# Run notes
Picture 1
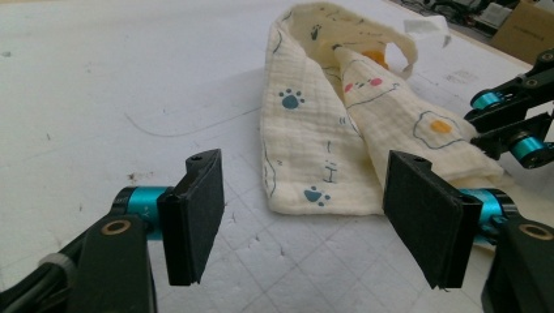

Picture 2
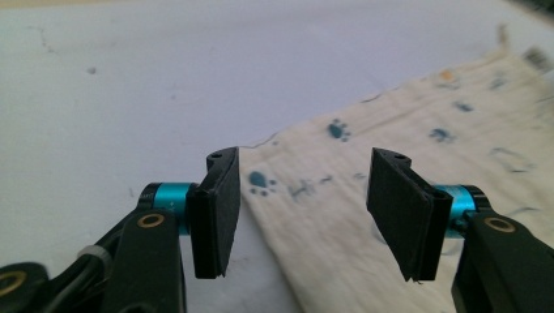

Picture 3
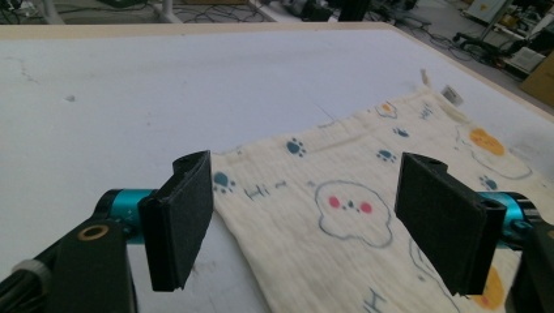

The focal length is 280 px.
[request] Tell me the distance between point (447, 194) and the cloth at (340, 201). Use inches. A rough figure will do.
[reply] 5 inches
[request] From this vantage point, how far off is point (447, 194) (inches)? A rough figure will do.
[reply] 3 inches
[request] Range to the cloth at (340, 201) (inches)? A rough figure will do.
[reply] 8 inches
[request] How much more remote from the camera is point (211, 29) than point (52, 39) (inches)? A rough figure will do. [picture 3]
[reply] 4 inches
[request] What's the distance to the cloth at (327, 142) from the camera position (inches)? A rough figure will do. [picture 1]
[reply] 7 inches
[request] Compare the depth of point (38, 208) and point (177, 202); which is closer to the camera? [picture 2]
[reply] Point (177, 202)
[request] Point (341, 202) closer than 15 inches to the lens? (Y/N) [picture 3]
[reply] Y
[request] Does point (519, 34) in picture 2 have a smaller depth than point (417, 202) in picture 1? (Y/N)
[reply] N
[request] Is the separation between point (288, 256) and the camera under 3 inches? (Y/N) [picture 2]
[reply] N
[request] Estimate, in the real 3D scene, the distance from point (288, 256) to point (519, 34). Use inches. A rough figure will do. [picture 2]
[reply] 17 inches
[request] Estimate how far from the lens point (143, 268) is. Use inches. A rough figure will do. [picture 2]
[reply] 2 inches
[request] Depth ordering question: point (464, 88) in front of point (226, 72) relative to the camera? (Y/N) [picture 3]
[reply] N
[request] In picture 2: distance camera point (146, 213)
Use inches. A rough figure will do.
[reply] 3 inches
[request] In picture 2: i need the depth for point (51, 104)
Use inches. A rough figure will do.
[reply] 6 inches
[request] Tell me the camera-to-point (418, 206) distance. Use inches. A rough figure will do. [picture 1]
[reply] 3 inches
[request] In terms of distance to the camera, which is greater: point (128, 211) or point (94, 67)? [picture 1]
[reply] Point (94, 67)
